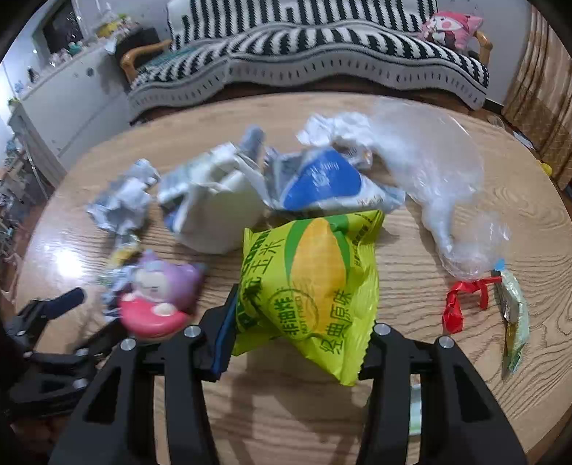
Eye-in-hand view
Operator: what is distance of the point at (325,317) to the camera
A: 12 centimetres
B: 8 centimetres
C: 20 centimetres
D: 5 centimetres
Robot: B
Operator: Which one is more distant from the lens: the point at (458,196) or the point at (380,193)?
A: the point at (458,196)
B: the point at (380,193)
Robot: A
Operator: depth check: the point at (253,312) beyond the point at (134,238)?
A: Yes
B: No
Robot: B
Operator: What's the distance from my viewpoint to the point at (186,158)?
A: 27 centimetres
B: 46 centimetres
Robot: A
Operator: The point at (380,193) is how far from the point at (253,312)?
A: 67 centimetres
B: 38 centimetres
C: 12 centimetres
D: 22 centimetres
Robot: C
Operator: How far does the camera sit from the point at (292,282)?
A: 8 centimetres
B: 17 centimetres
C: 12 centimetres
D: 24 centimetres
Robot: A
